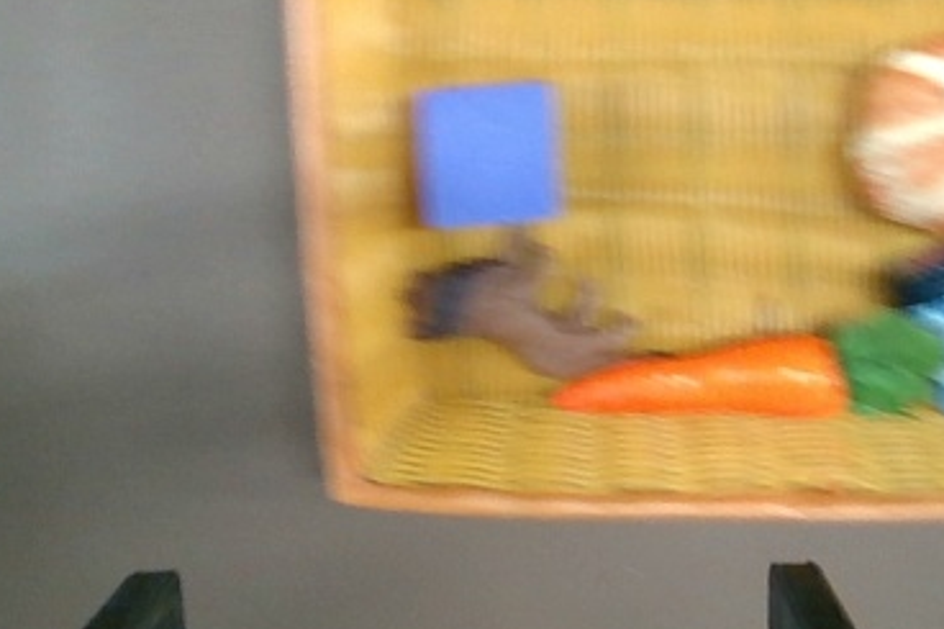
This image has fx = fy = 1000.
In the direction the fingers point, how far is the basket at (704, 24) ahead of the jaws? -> 34.8 centimetres.
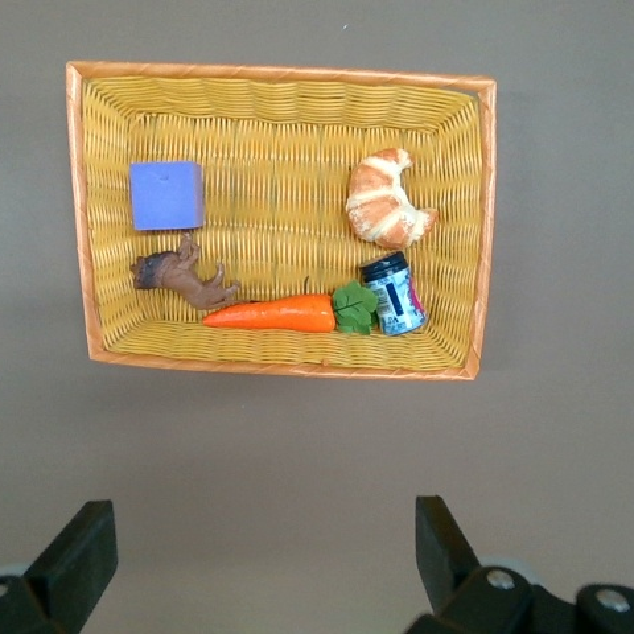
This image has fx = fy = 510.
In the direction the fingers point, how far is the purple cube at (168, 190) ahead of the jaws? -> 33.8 centimetres.
